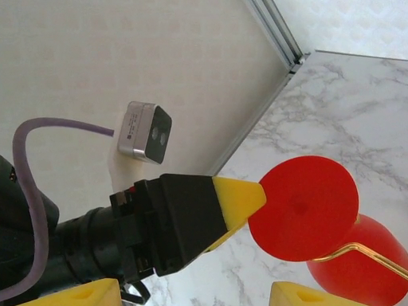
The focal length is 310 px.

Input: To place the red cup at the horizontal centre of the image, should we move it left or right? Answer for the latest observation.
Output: left
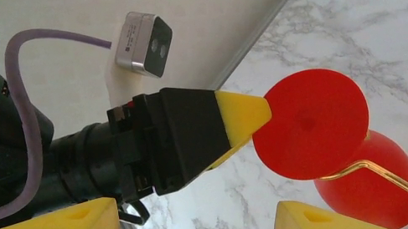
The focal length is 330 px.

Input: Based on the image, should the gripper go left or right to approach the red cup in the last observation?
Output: right
